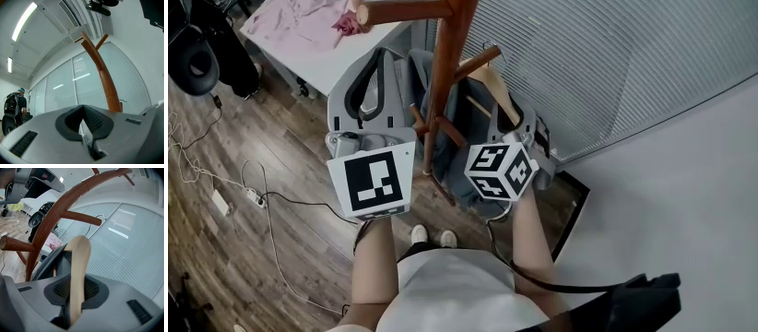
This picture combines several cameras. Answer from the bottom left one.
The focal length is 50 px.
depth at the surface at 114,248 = 18.7 inches
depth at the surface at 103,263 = 19.0 inches
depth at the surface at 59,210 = 2.9 inches
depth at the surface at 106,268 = 17.6 inches
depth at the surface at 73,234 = 43.3 inches
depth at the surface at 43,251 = 15.9 inches
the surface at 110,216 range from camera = 25.2 inches
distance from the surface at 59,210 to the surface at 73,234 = 42.4 inches
